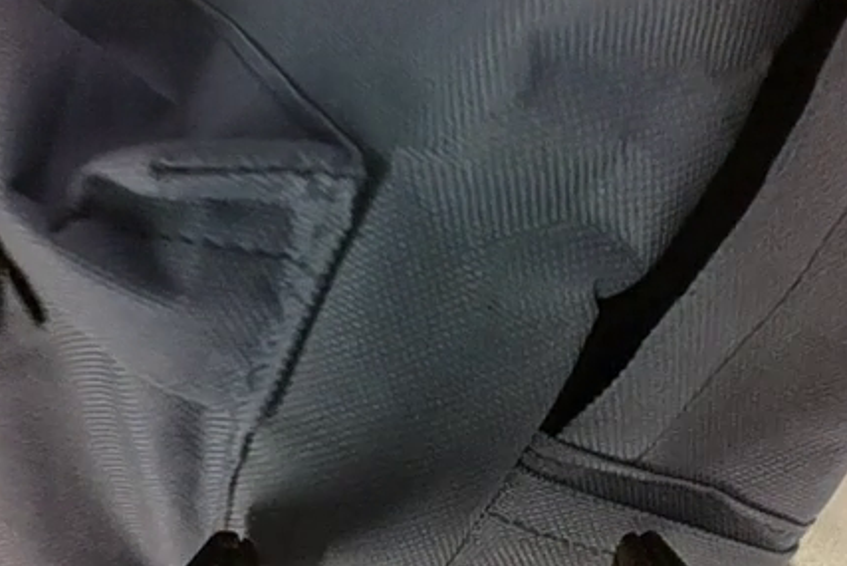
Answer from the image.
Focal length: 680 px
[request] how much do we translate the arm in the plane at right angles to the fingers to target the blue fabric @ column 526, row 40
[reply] 0.3in right, 2.8in up.
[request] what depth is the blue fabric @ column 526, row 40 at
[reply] 3.1in.
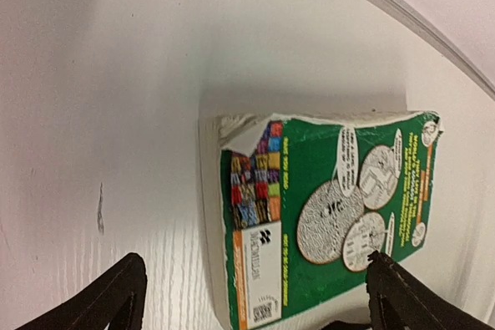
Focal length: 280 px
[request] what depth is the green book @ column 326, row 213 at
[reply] 6.3in.
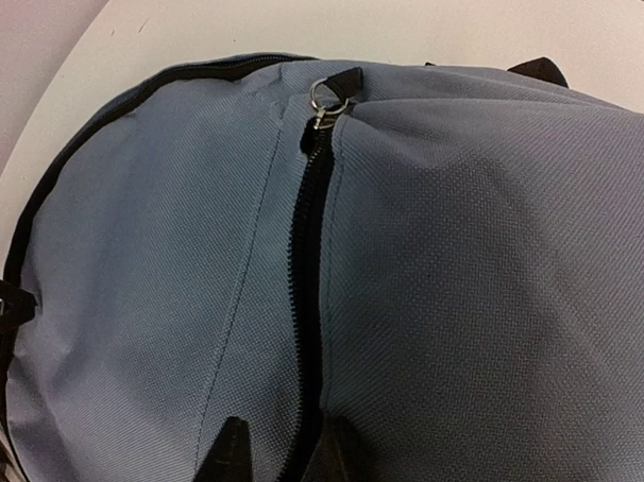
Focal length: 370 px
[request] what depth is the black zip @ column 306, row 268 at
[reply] 4.6in.
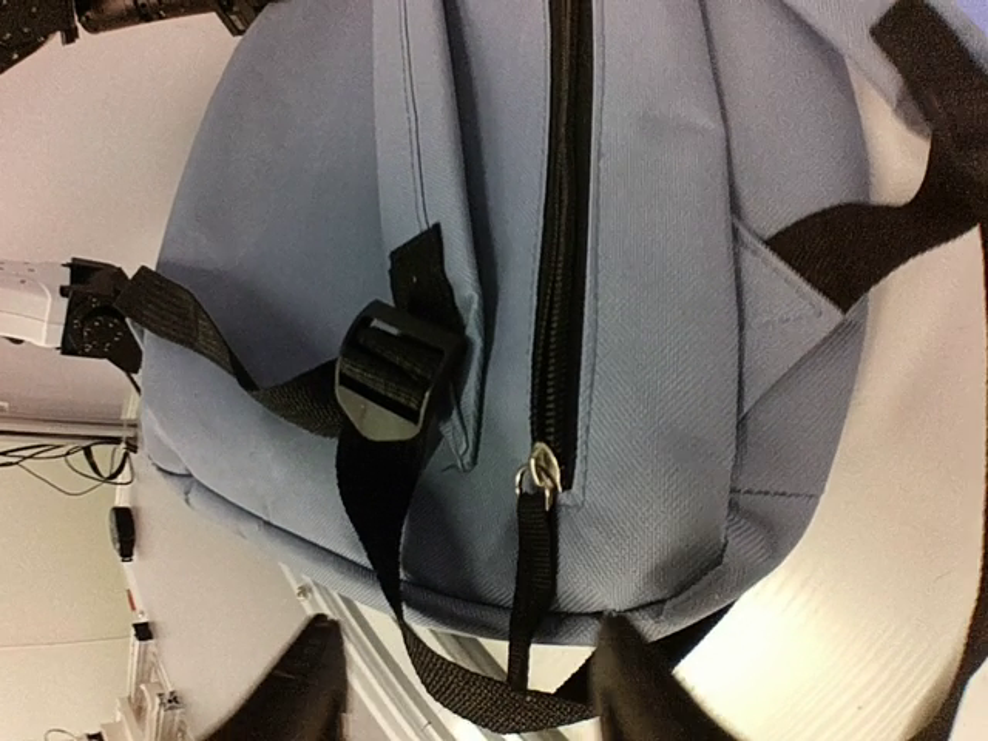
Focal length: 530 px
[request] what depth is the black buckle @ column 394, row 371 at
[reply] 5.7in.
